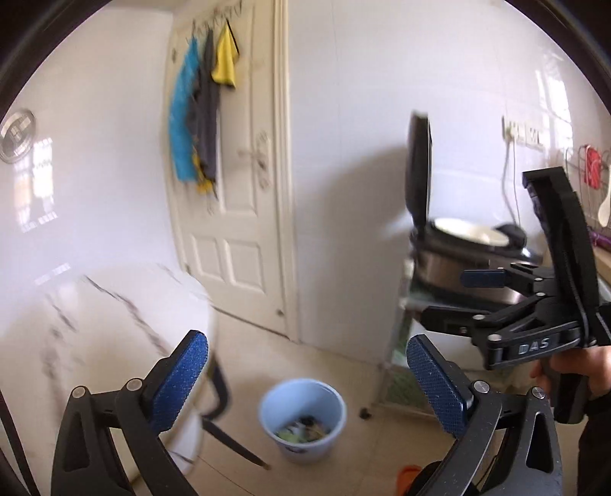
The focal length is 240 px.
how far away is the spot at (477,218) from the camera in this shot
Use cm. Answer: 66.5 centimeters
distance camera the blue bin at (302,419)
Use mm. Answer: 777 millimeters
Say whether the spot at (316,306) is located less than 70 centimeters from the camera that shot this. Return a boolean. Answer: false
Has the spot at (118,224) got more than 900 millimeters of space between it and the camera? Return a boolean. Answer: true
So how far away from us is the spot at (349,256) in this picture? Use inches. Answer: 36.9 inches
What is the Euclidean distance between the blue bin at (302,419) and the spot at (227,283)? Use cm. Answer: 89.2 centimeters
